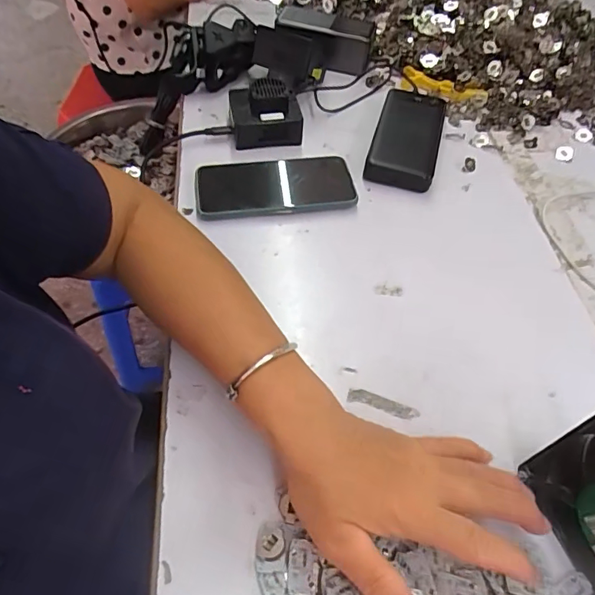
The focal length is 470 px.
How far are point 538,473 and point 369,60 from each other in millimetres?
527

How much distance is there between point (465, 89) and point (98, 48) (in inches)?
27.44

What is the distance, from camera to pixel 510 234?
0.475 m

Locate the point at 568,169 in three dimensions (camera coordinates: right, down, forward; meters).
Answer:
(0.315, -0.149, 0.548)

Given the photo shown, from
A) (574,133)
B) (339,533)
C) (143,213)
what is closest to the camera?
(339,533)

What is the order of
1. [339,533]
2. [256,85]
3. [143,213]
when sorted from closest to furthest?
1. [339,533]
2. [143,213]
3. [256,85]

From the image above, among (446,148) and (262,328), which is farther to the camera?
(446,148)

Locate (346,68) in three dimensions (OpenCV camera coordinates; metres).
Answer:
(0.065, -0.307, 0.630)

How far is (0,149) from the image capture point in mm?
256

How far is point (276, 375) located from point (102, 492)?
0.117 metres

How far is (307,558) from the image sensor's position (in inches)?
11.18

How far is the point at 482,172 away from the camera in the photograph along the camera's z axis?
536 mm

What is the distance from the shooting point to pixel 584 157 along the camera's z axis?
0.568 m

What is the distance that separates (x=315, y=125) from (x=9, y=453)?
488 mm

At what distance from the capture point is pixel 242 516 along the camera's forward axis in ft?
1.009

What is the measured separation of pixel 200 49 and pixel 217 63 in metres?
0.025

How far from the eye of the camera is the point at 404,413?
0.359m

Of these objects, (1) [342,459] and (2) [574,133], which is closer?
(1) [342,459]

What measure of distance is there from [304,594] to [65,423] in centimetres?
16.9

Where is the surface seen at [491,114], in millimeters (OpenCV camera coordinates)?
(247, -234, 601)

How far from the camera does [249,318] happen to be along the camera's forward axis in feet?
1.042

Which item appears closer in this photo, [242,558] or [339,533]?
[339,533]

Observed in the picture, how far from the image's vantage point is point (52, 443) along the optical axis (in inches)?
8.84
